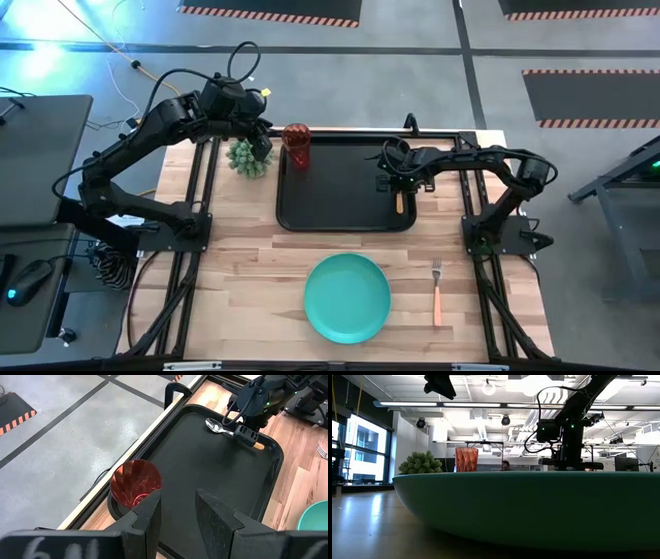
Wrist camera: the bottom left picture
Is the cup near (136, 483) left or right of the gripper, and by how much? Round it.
Left: 7 cm.
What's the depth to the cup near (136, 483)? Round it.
Approximately 35 cm.
